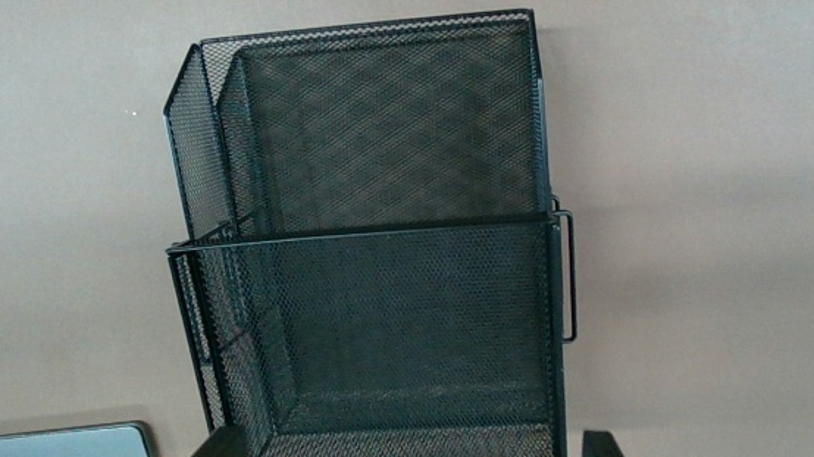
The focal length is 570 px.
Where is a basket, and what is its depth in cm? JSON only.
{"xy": [400, 348], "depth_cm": 52.8}
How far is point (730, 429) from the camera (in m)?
0.54
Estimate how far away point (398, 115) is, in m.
0.48
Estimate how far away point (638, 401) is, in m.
0.54
